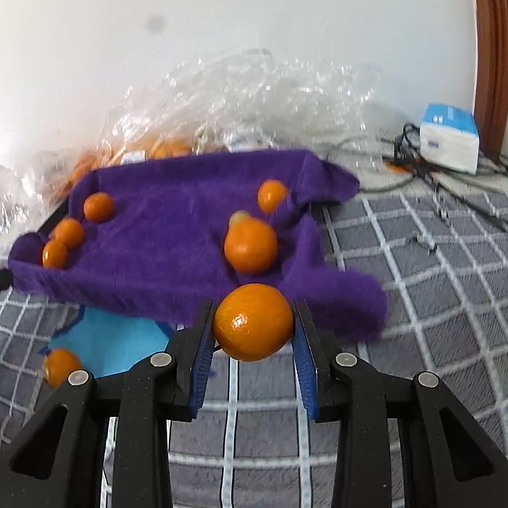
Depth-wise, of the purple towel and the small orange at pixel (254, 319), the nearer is the small orange.
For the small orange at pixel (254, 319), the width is 3.1cm.
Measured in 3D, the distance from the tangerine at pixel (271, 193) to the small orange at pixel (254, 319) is 17.7cm.
